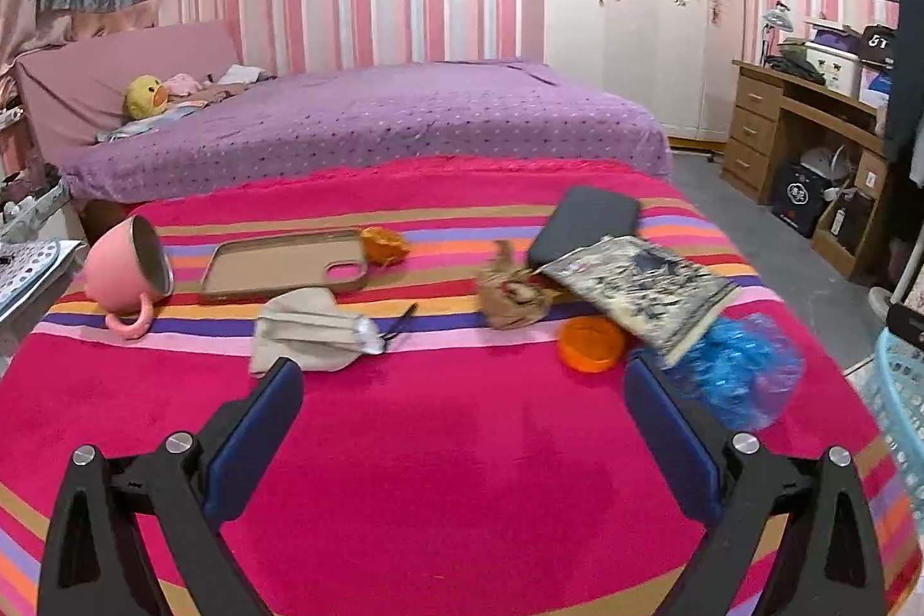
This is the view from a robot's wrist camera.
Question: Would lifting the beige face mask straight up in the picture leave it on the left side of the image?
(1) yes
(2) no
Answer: 1

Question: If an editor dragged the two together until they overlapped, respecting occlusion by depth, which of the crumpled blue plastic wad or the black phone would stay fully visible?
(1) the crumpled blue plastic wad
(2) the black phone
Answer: 1

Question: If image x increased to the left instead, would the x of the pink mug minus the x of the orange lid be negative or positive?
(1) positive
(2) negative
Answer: 1

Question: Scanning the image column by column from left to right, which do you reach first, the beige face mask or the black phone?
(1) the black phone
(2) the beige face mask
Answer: 2

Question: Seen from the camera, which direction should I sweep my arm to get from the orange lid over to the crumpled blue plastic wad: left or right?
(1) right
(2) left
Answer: 1

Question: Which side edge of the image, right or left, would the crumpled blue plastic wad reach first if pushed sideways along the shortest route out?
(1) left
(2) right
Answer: 2

